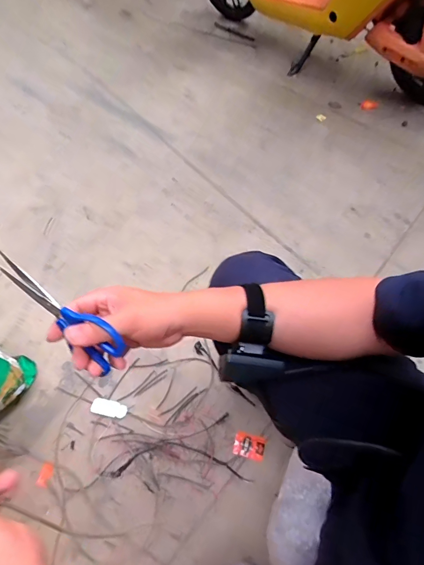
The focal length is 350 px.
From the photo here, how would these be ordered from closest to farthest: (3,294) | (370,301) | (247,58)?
(370,301) → (3,294) → (247,58)

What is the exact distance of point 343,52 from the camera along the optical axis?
1616 millimetres

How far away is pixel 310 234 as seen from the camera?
1.160 metres

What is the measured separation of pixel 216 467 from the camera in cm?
81.6

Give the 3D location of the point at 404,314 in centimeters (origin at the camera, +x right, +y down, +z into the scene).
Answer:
(17.9, 3.0, 32.9)

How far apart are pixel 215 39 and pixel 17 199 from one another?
1616 millimetres

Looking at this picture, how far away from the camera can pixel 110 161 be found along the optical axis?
149.1 cm

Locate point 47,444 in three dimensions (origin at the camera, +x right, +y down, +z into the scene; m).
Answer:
(-0.407, 0.401, 0.874)

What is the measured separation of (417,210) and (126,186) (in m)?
1.032

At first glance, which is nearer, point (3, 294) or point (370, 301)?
point (370, 301)

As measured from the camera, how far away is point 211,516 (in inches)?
30.36

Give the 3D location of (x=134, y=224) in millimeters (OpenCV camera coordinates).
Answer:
(-276, -206, 1249)

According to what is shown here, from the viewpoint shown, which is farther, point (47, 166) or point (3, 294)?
point (47, 166)

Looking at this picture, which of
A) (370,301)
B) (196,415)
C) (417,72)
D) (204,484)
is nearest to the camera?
(370,301)

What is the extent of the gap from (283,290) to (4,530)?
12.33 inches

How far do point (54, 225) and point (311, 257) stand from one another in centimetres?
90.2

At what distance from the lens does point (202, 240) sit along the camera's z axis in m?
1.205

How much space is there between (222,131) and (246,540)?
1330mm

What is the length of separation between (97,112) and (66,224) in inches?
26.76

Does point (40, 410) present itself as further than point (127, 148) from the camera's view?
No

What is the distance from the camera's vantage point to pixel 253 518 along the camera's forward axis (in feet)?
2.498

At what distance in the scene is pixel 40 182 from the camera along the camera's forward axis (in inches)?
53.40

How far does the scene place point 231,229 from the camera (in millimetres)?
1200
